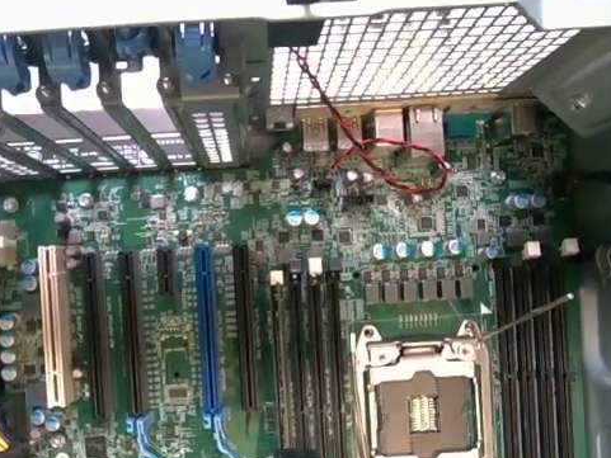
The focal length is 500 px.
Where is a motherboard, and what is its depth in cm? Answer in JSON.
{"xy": [201, 321], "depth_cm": 26.9}
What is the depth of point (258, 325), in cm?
27.6
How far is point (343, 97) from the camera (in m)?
0.235
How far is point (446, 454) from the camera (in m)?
0.275
